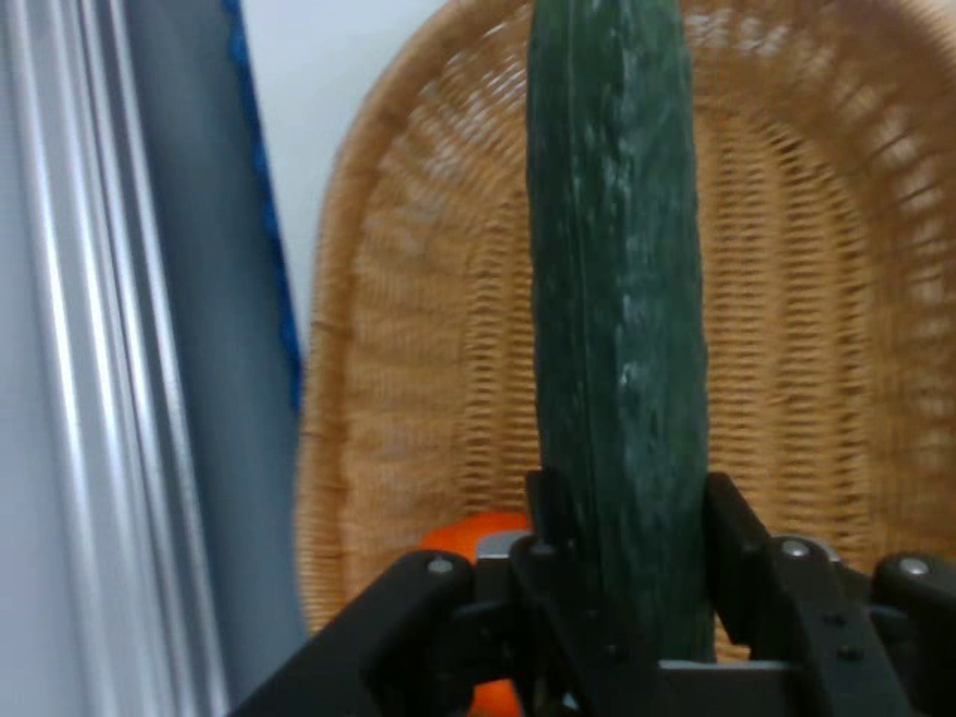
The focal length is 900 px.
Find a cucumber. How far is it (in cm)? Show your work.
Location: (620, 330)
Edge pixels: (535, 334), (702, 326)
Size in pixels = sqrt((702 - 535)^2 + (334 - 326)^2) = 167 px
Real size ≈ 3.0 cm
Distance from the camera = focal length * real size / size in pixels = 900 * 3.0 / 167 = 16.2 cm
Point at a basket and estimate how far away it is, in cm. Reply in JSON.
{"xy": [405, 375], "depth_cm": 41.5}
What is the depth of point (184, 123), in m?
0.733
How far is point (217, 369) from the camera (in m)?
0.686
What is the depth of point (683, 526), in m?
0.158
